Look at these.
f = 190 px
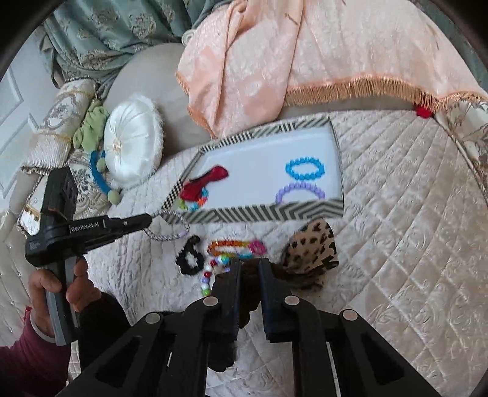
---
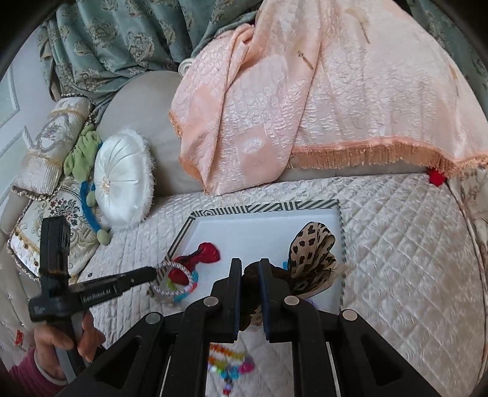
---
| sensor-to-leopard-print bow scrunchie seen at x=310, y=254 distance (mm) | 148 |
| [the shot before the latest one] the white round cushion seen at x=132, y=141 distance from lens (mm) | 557 |
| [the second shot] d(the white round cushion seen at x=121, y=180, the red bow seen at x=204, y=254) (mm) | 428 |
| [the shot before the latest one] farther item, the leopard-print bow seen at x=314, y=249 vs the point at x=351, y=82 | point at x=351, y=82 |
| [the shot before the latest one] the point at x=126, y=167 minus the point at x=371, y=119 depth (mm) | 293 |
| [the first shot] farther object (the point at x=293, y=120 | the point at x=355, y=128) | point at x=293, y=120 |
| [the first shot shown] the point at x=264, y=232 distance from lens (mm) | 257 |
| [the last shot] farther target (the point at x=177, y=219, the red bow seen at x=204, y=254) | point at x=177, y=219 |
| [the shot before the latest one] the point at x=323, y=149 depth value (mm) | 309 |
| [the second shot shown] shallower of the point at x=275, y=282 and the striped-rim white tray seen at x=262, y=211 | point at x=275, y=282 |
